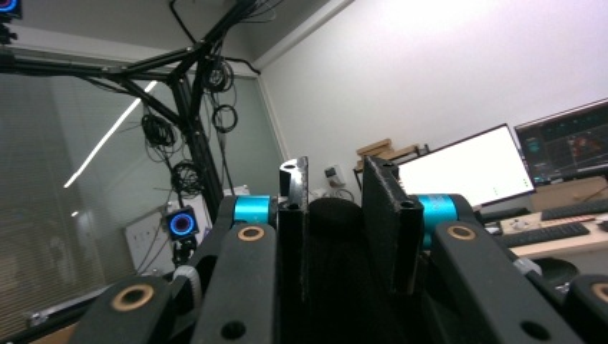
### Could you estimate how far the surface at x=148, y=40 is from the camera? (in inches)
The depth is 117.4 in.

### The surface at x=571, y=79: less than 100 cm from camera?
No

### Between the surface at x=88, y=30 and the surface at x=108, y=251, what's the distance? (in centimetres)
Roughly 187.1 cm in a straight line.

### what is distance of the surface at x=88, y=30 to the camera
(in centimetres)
Somewhere near 261.5 cm.

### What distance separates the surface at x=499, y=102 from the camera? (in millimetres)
About 2415 mm from the camera.

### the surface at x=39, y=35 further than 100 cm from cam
Yes

